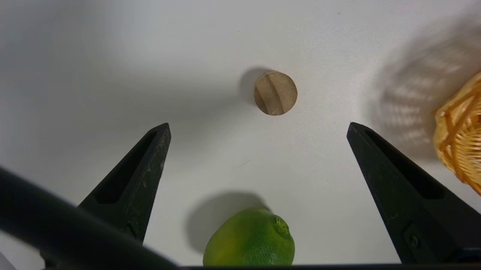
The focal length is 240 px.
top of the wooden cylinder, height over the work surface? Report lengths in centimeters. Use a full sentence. The top of the wooden cylinder is 2.0cm above the work surface.
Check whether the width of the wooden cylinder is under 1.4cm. nope
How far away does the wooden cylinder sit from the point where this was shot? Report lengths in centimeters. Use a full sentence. The range from the camera to the wooden cylinder is 18.1cm.
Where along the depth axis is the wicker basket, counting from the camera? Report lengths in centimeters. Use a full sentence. The photo places the wicker basket at a depth of 15.7cm.
